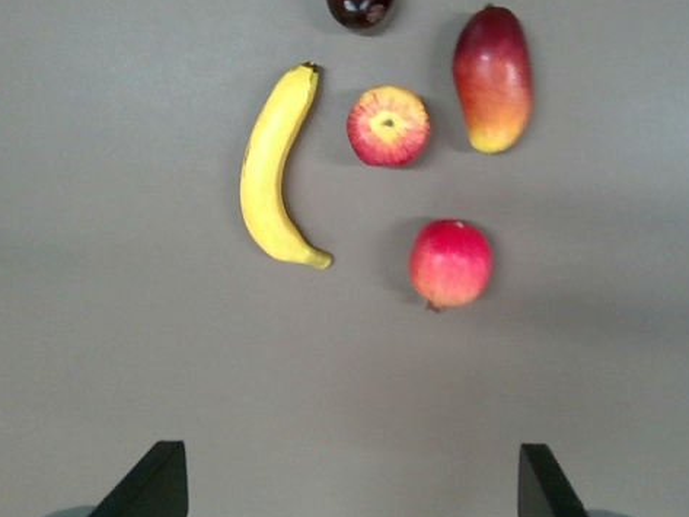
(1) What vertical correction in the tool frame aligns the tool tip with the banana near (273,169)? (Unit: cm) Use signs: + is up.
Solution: 11.3
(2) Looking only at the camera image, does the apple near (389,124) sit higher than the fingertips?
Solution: yes
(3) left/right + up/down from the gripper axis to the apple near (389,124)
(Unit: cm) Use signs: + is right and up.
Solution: (1.1, 14.8)
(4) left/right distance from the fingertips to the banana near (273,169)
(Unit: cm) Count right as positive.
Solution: -9.6
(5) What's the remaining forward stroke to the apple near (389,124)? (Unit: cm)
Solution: 32.8
